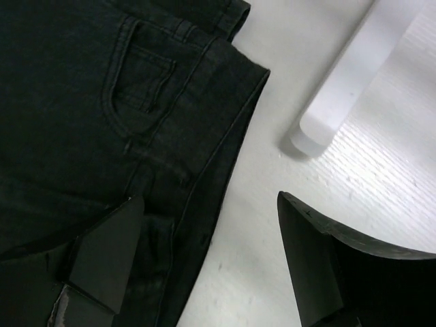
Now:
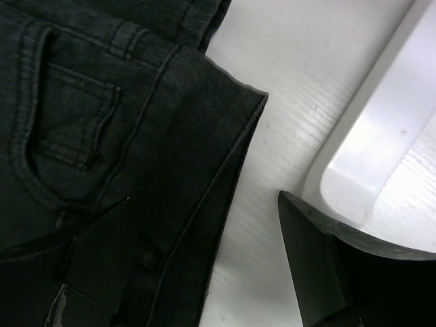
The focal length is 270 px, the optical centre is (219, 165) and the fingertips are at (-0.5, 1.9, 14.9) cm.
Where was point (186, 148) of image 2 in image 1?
[216, 101]
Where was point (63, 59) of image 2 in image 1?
[140, 41]
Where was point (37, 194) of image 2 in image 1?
[115, 126]
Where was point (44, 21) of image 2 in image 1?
[134, 17]
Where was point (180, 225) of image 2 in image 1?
[207, 156]
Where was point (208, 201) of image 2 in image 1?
[227, 141]
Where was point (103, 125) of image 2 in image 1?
[162, 84]
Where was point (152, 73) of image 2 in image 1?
[199, 51]
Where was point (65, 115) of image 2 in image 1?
[135, 78]
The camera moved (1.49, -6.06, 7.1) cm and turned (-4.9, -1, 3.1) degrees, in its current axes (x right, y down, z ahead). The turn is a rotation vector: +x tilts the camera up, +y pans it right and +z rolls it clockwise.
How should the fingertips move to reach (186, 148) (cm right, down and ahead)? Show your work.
In image 1: (216, 101)
Lens distortion: small
Without the rotation = (216, 101) rotated by (4.9, 1, -3.1) degrees = (217, 76)
Shift in y = 76 − 148 = -72 px
Pixels from centre = 76 − 165 = -89 px
Depth = (focal length × move down − pixels from centre × move ahead) / shift = (270 × (-6.06) − (-89) × 7.1) / (-72) = (-1636.2 − (-631.9)) / (-72) = -1004.3 / (-72) = 13.9 cm
Right of the camera = (x − centre x) × depth / focal length = (186 − 219) × 13.9 / 270 = -1.7 cm
Down from the camera = (y − centre y) × depth / focal length = (148 − 165) × 13.9 / 270 = -0.9 cm
From the fingertips = (right, down, depth) − fingertips = (-1.7, -0.9, 13.9) − (-0.5, 1.9, 14.9) = (-1.2, -2.8, -1.0) cm
Is that point where the fingertips would close? no
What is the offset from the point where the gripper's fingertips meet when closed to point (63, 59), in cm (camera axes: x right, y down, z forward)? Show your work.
In image 1: (140, 41)
Lens distortion: small
Without the rotation = (140, 41) rotated by (4.9, 1, -3.1) degrees = (134, 17)
Shift in x = 134 − 63 = 71 px
Pixels from centre = 134 − 219 = -85 px
Depth = (focal length × move right − pixels from centre × move ahead) / shift = (270 × 1.49 − (-85) × 7.1) / 71 = (402.3 − (-603.5)) / 71 = 1005.8 / 71 = 14.2 cm
Right of the camera = (x − centre x) × depth / focal length = (63 − 219) × 14.2 / 270 = -8.2 cm
Down from the camera = (y − centre y) × depth / focal length = (59 − 165) × 14.2 / 270 = -5.6 cm
From the fingertips = (right, down, depth) − fingertips = (-8.2, -5.6, 14.2) − (-0.5, 1.9, 14.9) = (-7.7, -7.5, -0.7) cm
Is that point where the fingertips would close? no
